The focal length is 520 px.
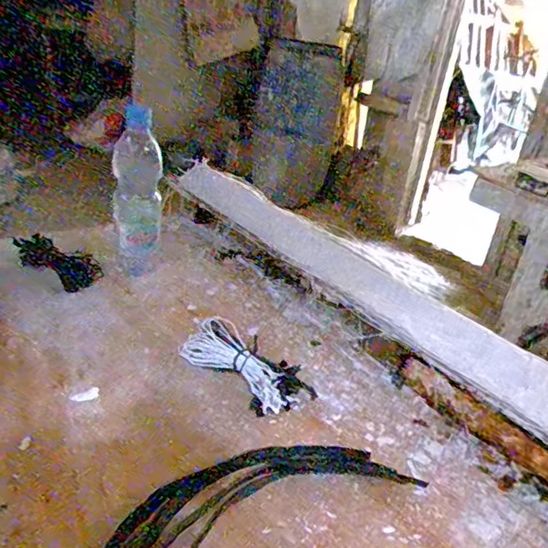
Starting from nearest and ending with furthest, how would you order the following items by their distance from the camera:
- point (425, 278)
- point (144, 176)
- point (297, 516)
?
1. point (297, 516)
2. point (144, 176)
3. point (425, 278)

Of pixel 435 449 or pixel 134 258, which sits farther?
pixel 134 258

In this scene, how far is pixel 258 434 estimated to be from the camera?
53.6 centimetres

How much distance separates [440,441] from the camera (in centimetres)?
56.0

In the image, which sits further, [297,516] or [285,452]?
[285,452]

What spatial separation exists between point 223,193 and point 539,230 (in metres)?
0.921

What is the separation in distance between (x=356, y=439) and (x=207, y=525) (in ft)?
0.599

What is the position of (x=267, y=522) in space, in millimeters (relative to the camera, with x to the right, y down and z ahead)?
(-5, 213, 444)

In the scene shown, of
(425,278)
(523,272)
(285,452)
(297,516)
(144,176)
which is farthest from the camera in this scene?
(425,278)

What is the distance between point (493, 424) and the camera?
55.2cm

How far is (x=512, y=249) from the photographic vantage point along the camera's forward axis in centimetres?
149.8

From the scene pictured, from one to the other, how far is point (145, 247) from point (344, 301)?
31.0cm

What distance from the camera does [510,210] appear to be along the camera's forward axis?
58.39 inches

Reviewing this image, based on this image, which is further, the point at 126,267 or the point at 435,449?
the point at 126,267

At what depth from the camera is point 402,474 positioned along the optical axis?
51.3 cm

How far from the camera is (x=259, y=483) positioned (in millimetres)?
471

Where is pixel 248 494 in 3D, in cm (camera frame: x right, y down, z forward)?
(-2.3, 19.6, 46.0)

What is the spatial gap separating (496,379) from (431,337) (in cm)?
8.9

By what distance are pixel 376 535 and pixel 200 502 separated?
0.155 meters

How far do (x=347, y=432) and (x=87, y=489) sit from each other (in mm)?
260

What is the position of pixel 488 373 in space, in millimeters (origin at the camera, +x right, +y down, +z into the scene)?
(237, 111, 574)

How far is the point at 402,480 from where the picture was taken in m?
0.506

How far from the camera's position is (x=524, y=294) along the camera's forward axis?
150.6 cm
